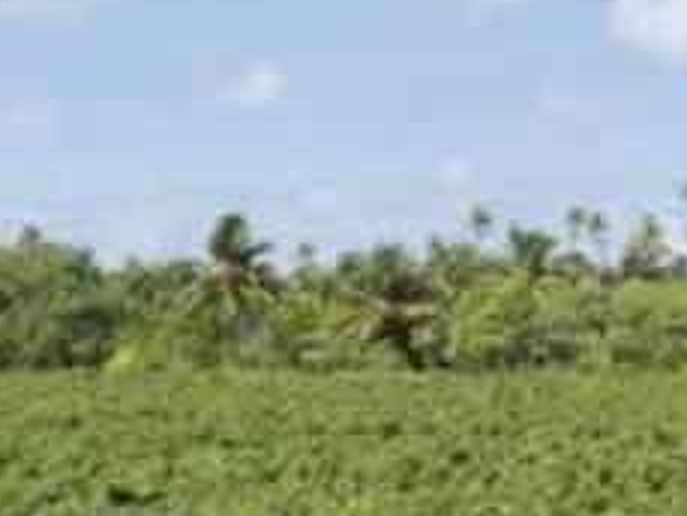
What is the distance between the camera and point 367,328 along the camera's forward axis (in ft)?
260

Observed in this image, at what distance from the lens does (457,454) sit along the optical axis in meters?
38.2

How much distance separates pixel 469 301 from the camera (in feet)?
257

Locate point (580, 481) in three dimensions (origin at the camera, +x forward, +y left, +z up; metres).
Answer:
(31.37, -3.73, -3.50)

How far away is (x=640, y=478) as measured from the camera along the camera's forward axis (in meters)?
31.9

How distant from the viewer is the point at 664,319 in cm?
7675

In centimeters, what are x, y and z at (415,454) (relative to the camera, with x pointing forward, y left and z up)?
(3787, -139, -369)

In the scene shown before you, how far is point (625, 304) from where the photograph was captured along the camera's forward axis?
257ft

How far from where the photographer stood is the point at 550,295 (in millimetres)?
79319

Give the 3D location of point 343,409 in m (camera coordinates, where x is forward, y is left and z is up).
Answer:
(50.71, -0.05, -3.80)

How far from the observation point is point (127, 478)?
113ft

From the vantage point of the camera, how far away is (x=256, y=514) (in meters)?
26.9
